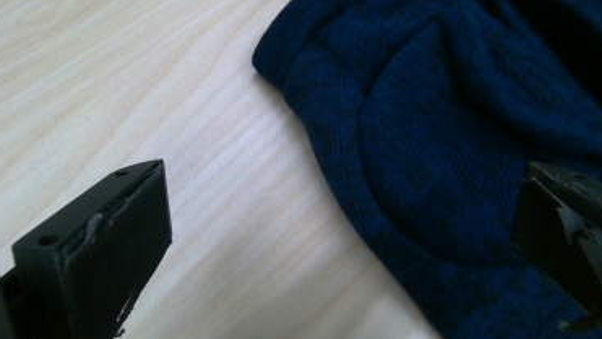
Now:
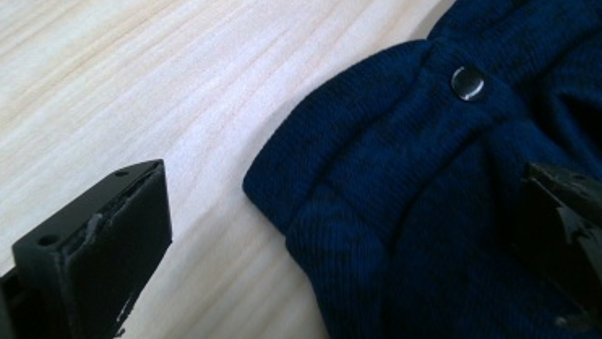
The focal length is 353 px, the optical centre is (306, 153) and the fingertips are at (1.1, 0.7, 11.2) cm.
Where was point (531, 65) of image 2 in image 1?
out of view
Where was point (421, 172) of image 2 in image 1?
[389, 39]
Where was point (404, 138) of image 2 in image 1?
[377, 15]
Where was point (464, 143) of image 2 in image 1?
[426, 23]
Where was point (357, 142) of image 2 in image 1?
[339, 15]
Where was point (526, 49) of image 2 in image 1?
out of view
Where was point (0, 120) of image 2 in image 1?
[68, 18]
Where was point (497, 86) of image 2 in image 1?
out of view
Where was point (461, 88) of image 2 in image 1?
out of view
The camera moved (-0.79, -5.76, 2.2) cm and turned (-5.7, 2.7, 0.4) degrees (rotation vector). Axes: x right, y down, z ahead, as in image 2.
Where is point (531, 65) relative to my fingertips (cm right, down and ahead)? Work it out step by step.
In image 1: out of view, so can't triangulate
Depth ≈ 13.0 cm
Right of the camera = (x - centre x) × depth / focal length = (531 - 306) × 13.0 / 353 = 8.3 cm
Down from the camera = (y - centre y) × depth / focal length = (65 - 153) × 13.0 / 353 = -3.2 cm
Offset = (right, down, depth) - fingertips = (8.3, -3.2, 13.0) - (1.1, 0.7, 11.2) = (7.2, -3.9, 1.8) cm
Between the fingers? no
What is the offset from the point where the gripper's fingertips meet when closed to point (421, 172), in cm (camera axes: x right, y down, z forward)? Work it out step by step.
In image 1: (389, 39)
Lens distortion: small
With the camera's turn undone = (389, 39) rotated by (5.7, -2.7, -0.4) degrees = (373, 0)
Disparity in y = 0 - 172 = -172 px
Pixels from centre = 0 - 153 = -153 px
Depth = (focal length × move down - pixels from centre × move ahead) / disparity = (353 × (-5.76) - (-153) × 2.2) / (-172) = (-2033.28 - (-336.6)) / (-172) = -1696.68 / (-172) = 9.9 cm
Right of the camera = (x - centre x) × depth / focal length = (421 - 306) × 9.9 / 353 = 3.2 cm
Down from the camera = (y - centre y) × depth / focal length = (172 - 153) × 9.9 / 353 = 0.5 cm
Offset = (right, down, depth) - fingertips = (3.2, 0.5, 9.9) - (1.1, 0.7, 11.2) = (2.1, -0.2, -1.3) cm
Between the fingers? maybe
